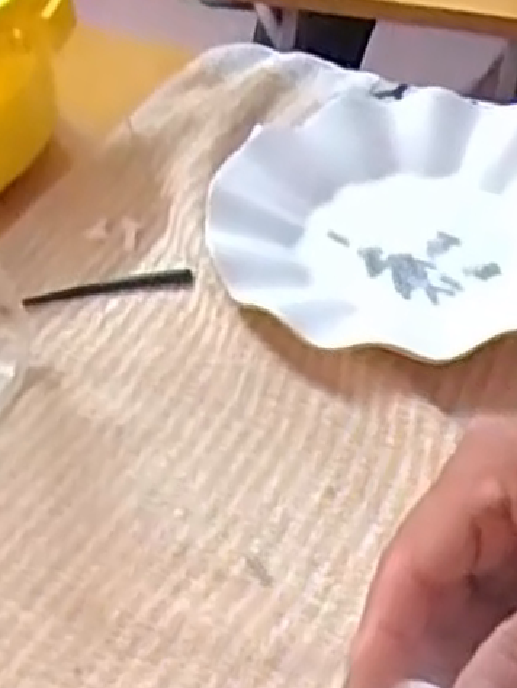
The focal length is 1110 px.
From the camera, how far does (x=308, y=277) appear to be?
49.4 cm

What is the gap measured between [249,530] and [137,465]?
5.7cm

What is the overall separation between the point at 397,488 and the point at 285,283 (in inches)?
4.46

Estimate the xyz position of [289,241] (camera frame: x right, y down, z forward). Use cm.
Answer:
(1.5, -4.7, 51.1)

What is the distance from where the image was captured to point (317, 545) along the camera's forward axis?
0.398 metres

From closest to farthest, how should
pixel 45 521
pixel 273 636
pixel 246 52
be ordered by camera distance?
pixel 273 636 → pixel 45 521 → pixel 246 52

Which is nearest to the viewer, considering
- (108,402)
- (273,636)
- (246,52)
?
(273,636)

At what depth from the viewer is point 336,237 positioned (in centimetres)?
51.2

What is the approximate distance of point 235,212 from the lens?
510 millimetres

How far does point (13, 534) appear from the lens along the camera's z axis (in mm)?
415

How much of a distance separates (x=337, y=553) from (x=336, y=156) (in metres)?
0.226

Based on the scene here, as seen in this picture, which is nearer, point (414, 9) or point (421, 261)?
point (421, 261)

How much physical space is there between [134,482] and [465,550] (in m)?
0.158

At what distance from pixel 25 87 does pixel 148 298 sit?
0.120 m

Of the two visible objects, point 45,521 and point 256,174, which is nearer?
point 45,521

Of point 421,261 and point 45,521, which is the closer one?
point 45,521

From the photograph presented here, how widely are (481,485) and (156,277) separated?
23.9 centimetres

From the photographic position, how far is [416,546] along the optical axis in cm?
30.8

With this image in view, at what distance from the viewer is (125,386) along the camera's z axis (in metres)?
0.463

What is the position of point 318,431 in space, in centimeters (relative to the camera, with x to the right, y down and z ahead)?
(2.4, 3.4, 43.4)

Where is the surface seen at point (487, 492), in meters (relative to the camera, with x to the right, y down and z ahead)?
(0.063, 0.041, 0.305)

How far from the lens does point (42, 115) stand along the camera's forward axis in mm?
545

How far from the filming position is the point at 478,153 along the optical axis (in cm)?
54.3
